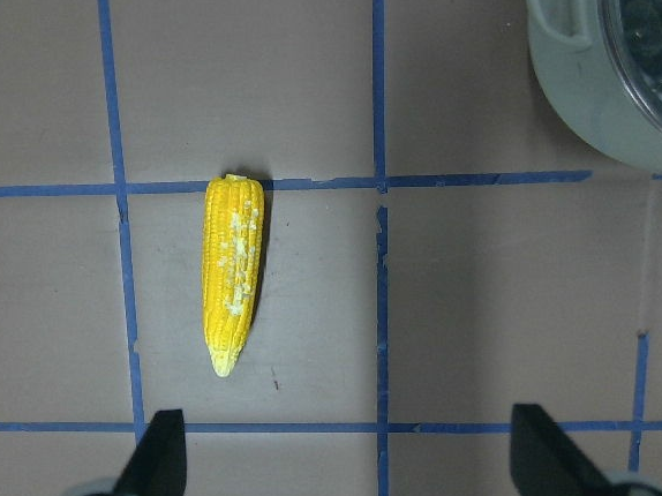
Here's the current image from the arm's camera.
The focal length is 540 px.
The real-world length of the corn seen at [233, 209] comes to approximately 17.6 cm.
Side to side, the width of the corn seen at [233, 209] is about 4.5 cm.
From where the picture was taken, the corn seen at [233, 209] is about 44.0 cm away.
